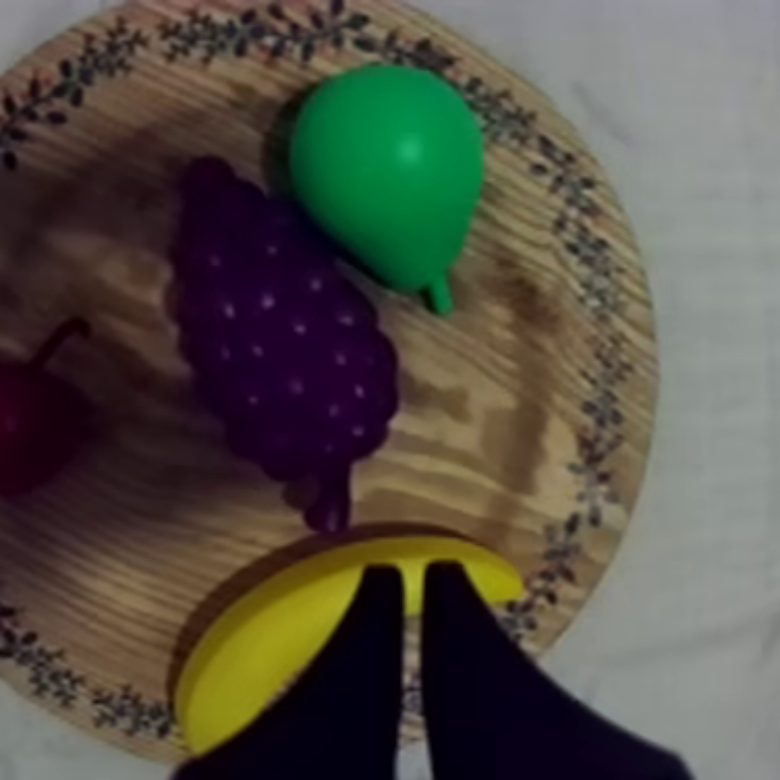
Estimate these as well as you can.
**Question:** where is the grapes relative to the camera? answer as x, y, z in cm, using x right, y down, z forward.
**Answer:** (-3.8, -1.7, 25.9)

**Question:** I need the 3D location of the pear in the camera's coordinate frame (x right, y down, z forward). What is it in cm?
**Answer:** (-0.3, -7.4, 24.6)

